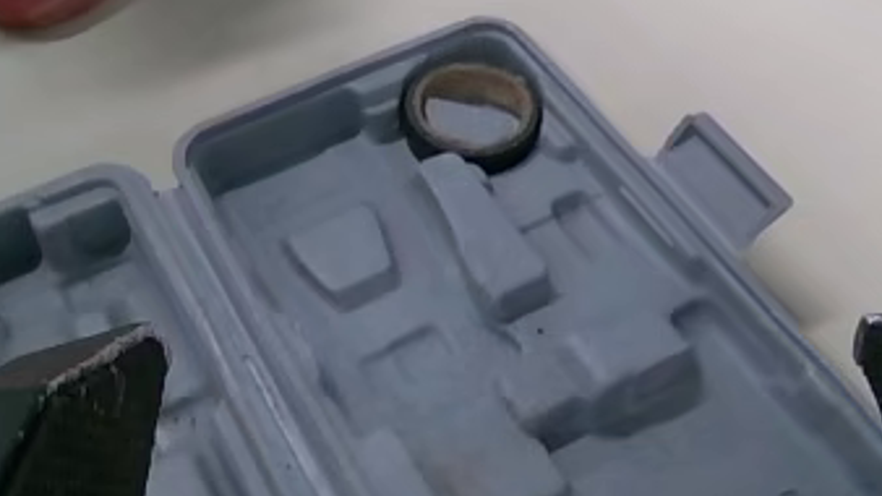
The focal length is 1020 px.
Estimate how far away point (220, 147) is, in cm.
31.0
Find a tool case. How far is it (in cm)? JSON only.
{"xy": [507, 452], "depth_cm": 25.7}
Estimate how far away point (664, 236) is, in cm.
28.7
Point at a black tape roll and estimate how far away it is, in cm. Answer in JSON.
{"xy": [465, 82], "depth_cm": 33.0}
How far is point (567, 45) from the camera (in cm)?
35.2
